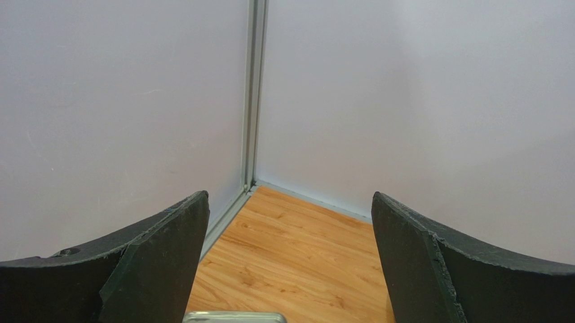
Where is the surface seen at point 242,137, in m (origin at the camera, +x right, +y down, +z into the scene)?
(-0.127, -0.071, 0.762)

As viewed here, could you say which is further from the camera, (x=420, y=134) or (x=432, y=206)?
(x=432, y=206)

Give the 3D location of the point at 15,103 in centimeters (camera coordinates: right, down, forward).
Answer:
(-25.3, -5.6, 26.5)

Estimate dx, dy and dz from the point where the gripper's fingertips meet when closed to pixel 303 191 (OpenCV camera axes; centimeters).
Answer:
(3.5, 5.5, 66.1)

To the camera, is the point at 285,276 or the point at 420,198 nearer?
the point at 285,276

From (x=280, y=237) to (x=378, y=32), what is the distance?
0.481 metres

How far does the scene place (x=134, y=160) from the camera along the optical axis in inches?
16.72

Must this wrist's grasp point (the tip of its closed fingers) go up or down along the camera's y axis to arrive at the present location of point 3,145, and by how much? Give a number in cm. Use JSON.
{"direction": "up", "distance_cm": 3.7}

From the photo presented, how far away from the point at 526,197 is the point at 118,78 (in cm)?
77.1

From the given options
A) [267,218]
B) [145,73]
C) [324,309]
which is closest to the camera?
[145,73]

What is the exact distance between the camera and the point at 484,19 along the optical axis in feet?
1.627

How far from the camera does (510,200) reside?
0.621 metres

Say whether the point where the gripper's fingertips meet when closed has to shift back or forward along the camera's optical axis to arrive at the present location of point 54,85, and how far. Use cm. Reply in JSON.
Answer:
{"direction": "forward", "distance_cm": 14.1}

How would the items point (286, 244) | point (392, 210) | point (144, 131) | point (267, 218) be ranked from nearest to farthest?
point (392, 210) < point (144, 131) < point (286, 244) < point (267, 218)

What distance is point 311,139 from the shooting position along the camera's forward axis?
28.62 inches

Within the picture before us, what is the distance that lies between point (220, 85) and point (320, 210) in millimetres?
398

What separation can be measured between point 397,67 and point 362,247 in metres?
0.403

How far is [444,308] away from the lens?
79mm

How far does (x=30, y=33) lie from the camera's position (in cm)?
26.0

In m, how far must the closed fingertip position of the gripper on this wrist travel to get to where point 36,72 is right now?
0.290

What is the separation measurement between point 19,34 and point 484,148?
0.721 metres

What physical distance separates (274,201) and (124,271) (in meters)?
0.699

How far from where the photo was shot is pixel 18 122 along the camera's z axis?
0.889 feet

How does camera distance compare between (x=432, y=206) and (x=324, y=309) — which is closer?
(x=324, y=309)

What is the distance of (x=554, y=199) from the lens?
0.589 metres

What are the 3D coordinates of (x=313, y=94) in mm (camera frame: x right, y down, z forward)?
(51, -160, 668)

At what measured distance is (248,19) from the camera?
0.616m
